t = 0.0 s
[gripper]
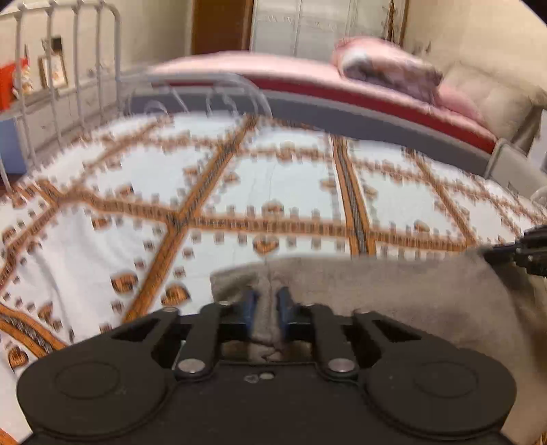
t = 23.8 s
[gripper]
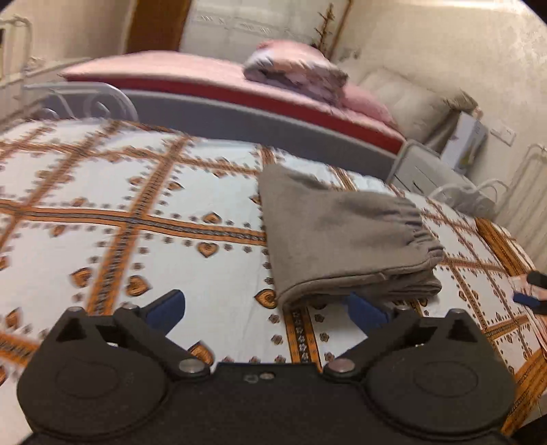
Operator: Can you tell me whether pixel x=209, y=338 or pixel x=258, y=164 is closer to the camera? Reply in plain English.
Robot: Between pixel x=209, y=338 and pixel x=258, y=164, the lens is nearest to pixel x=209, y=338.
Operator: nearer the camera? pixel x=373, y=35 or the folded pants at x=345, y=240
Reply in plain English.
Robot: Weighing pixel x=373, y=35 against the folded pants at x=345, y=240 for camera distance, the nearer is the folded pants at x=345, y=240.
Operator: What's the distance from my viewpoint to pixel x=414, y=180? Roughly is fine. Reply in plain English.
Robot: Pixel x=414, y=180 sits 112 cm from the camera.
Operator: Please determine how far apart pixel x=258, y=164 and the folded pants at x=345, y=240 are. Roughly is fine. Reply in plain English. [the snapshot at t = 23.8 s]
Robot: The distance from pixel x=258, y=164 to the folded pants at x=345, y=240 is 28 cm.
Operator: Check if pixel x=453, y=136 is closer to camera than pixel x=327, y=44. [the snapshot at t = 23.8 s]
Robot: Yes
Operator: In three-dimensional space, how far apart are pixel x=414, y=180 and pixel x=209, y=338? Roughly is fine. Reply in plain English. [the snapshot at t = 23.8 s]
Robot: The segment joining pixel x=414, y=180 and pixel x=209, y=338 has a length of 126 cm.
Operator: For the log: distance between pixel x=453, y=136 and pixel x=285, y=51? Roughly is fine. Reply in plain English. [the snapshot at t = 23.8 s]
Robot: From pixel x=453, y=136 to pixel x=285, y=51 it is 105 cm.
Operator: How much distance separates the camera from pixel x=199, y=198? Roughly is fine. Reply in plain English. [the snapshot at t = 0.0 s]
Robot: The range from the camera to pixel x=199, y=198 is 30 cm.
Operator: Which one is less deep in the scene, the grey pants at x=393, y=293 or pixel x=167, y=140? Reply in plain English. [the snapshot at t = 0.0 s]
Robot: Of the grey pants at x=393, y=293 and pixel x=167, y=140, the shallower in depth is the grey pants at x=393, y=293.
